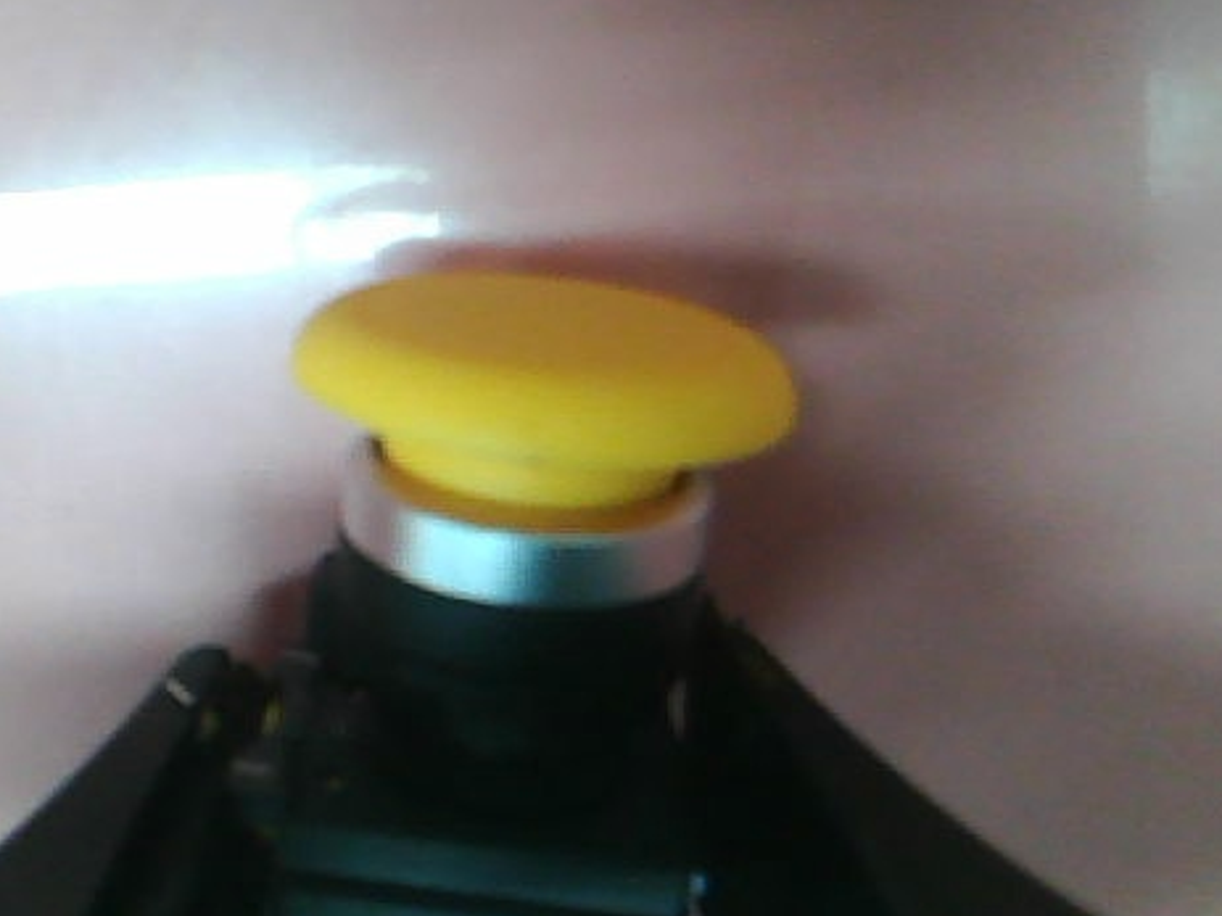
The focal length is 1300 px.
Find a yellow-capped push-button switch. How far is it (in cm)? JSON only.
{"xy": [539, 392], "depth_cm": 8.9}
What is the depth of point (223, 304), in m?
0.132
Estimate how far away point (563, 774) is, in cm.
9.6
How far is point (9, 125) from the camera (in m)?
0.129
